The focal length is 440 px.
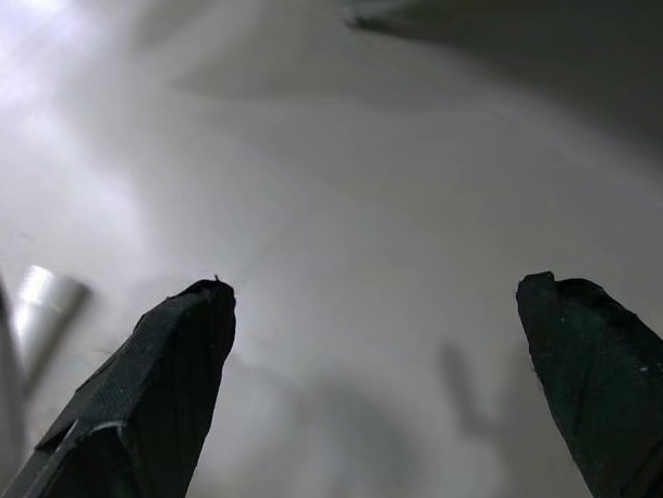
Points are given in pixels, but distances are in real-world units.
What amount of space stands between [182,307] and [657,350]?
8.1cm

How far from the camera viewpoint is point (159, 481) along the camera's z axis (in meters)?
0.068

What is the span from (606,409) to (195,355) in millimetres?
71

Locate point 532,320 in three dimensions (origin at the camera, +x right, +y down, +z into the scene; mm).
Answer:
(45, 16, 96)

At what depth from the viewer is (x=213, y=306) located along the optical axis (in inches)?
3.60

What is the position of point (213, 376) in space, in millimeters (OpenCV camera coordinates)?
(-24, 26, 91)

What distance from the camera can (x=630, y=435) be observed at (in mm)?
67

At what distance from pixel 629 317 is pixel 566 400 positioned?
0.80 inches

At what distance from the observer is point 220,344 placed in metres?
0.095

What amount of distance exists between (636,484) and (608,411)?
0.034ft

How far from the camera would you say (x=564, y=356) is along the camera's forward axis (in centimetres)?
8.4

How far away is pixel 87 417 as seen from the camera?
6.2cm

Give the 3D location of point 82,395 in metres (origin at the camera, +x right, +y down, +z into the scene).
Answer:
(-0.037, 0.022, 0.066)

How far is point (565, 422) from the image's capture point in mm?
85

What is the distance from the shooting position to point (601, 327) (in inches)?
2.94

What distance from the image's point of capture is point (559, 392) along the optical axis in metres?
0.087
